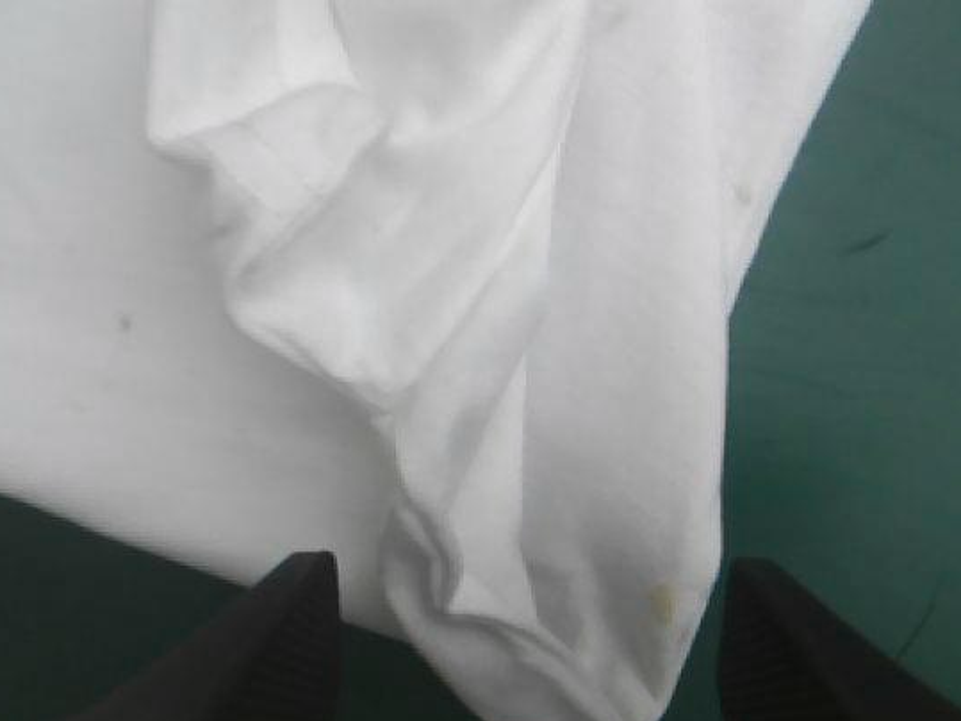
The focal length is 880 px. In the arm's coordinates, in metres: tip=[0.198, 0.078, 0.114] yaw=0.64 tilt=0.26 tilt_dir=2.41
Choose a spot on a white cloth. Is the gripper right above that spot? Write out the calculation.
White cloth: pixel (492, 206)
Going straight down, the gripper lands at: (536, 561)
Offset right in the picture ≈ -0.009 m
Offset up in the picture ≈ 0.059 m
Picture right, in the arm's axes = (cos(yaw), sin(yaw)) = (cos(0.64), sin(0.64)) = (0.802, 0.597)
Picture up, in the arm's axes = (-sin(yaw), cos(yaw)) = (-0.597, 0.802)
Move = offset right * picture right + offset up * picture up = -0.009 * (0.802, 0.597) + 0.059 * (-0.597, 0.802) = (-0.042, 0.042) m
New position = tip + move = (0.198, 0.078) + (-0.042, 0.042) = (0.156, 0.120) m
Length of the move = sqrt((-0.042)^2 + 0.042^2) = 0.059 m
Lined up (within 0.02 m)? 0.059 >= 0.02, so no
